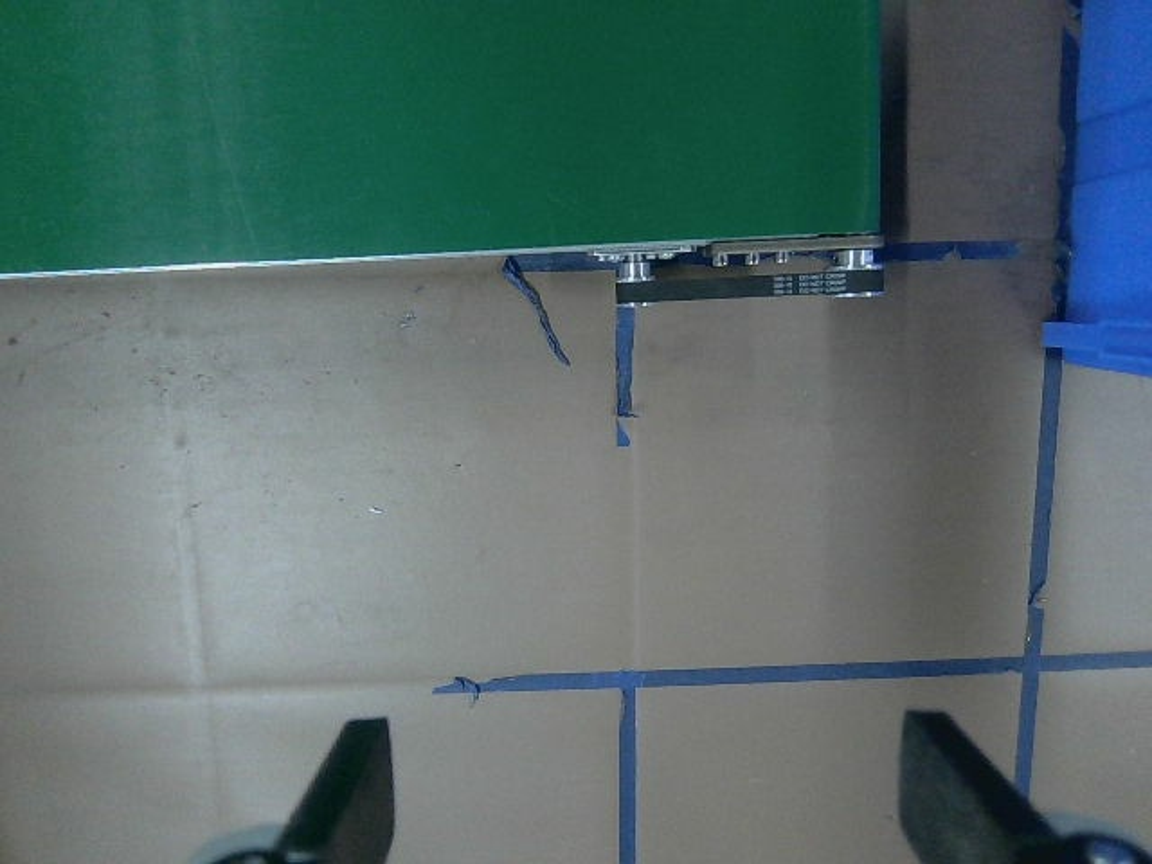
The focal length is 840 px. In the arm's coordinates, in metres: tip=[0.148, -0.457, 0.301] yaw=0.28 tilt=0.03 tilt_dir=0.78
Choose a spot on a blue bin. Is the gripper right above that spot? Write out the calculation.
Blue bin: at (1106, 333)
Spot straight below the gripper: (587, 483)
Offset right in the picture ≈ 0.253 m
Offset up in the picture ≈ 0.075 m
Picture right, in the arm's axes = (cos(yaw), sin(yaw)) = (cos(0.28), sin(0.28)) = (0.961, 0.276)
Picture up, in the arm's axes = (-sin(yaw), cos(yaw)) = (-0.276, 0.961)
Move = offset right × picture right + offset up × picture up = 0.253 × (0.961, 0.276) + 0.075 × (-0.276, 0.961) = (0.222, 0.142) m
Target = tip + move = (0.148, -0.457) + (0.222, 0.142) = (0.370, -0.315) m
Length of the move = √(0.222² + 0.142²) = 0.264 m
Lined up (within 0.02 m)? 0.264 ≥ 0.02, so no
